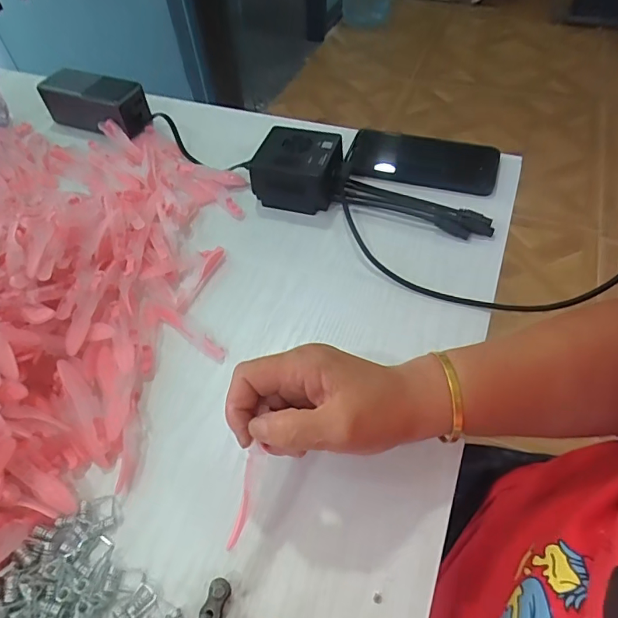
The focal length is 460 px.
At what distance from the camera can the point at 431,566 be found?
10.66 inches

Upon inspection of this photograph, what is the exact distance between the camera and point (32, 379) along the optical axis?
338 millimetres

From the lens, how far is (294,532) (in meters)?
0.285

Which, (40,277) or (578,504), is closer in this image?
(578,504)

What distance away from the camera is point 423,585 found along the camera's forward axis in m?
0.265

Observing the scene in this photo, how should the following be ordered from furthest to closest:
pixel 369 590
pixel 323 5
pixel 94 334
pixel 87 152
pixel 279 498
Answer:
pixel 323 5 > pixel 87 152 > pixel 94 334 > pixel 279 498 > pixel 369 590

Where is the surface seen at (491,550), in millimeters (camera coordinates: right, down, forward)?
(135, 179, 340)

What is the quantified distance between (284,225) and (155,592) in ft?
1.048

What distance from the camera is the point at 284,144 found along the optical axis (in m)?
0.458

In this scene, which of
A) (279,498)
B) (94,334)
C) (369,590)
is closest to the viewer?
(369,590)

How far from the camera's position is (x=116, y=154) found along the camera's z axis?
524mm

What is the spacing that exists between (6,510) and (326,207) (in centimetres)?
35.5

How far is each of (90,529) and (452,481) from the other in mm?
233

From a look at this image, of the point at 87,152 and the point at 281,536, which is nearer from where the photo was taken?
the point at 281,536

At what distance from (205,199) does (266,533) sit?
1.091 feet

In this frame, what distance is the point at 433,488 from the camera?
11.72 inches

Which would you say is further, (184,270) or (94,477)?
(184,270)

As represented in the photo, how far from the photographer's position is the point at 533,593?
0.272m

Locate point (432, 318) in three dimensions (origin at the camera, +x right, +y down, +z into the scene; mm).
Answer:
(102, 7, 378)

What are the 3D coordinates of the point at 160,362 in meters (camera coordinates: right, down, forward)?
(-0.120, 0.044, 0.370)

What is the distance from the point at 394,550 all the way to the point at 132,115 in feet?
1.749

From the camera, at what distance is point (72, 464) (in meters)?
0.318

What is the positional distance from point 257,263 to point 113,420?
0.187 m
